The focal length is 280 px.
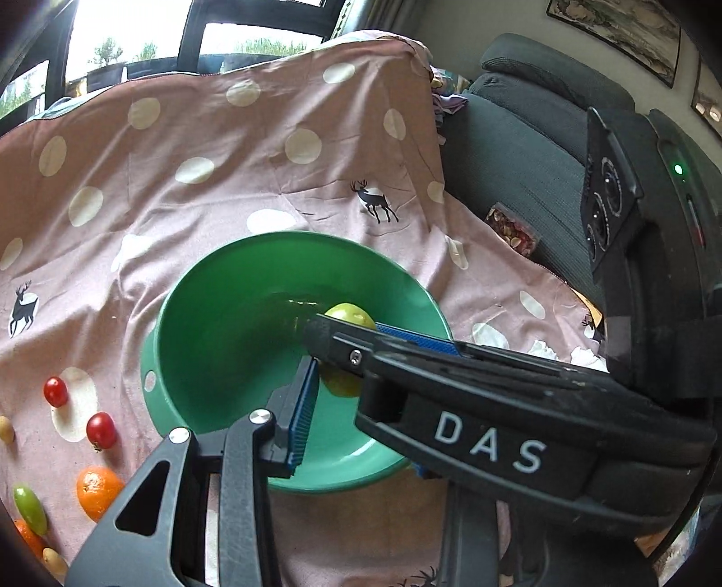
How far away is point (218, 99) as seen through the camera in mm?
373

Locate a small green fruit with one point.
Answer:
(30,508)

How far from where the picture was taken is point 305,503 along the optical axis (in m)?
0.153

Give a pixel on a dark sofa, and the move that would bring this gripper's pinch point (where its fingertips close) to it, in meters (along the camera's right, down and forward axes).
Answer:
[519, 149], offset (0.398, -0.404, 0.415)

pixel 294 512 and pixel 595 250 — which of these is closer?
pixel 595 250

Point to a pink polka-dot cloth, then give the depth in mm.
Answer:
(226, 158), 389 mm

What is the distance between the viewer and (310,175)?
1.467ft

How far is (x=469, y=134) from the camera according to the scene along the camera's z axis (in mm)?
592

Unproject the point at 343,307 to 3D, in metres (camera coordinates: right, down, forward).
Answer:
(-0.009, 0.006, 0.136)

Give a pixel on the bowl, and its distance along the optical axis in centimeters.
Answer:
(217, 325), 21.1 centimeters

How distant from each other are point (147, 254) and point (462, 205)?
58.8 cm

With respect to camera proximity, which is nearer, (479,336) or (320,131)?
(479,336)

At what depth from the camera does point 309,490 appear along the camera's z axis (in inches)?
4.10

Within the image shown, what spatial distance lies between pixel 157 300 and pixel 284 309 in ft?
0.404

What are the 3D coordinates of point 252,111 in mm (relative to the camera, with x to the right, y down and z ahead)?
(-206, -346, 407)

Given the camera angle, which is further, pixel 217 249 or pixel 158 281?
pixel 158 281

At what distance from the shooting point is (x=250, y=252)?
22.1cm

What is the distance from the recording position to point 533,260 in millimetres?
515

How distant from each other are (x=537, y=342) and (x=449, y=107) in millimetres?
654

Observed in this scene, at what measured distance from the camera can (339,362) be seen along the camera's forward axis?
99mm

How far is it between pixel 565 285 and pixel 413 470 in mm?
494
